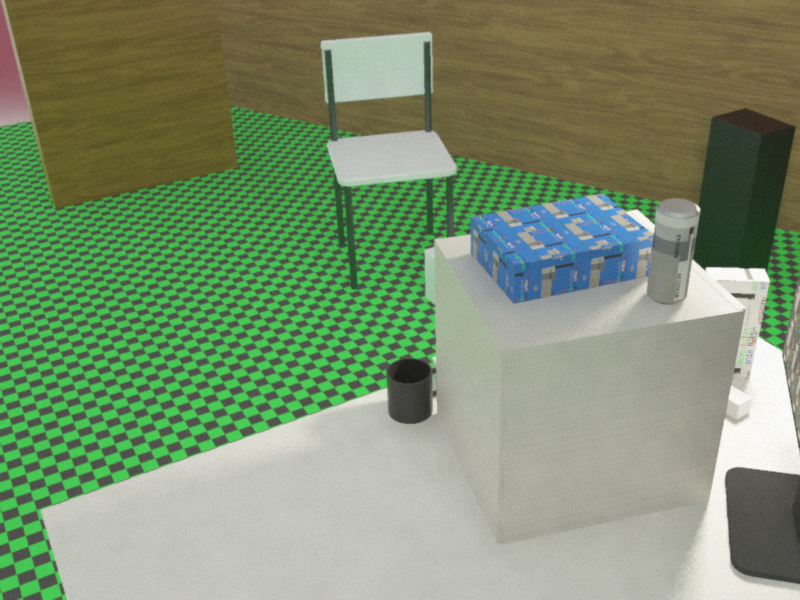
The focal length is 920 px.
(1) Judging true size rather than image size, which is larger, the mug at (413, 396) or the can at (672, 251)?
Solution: the can
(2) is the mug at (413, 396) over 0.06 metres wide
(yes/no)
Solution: yes
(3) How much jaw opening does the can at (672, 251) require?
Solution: 0.05 metres
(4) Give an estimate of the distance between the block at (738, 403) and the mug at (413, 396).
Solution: 0.54 metres
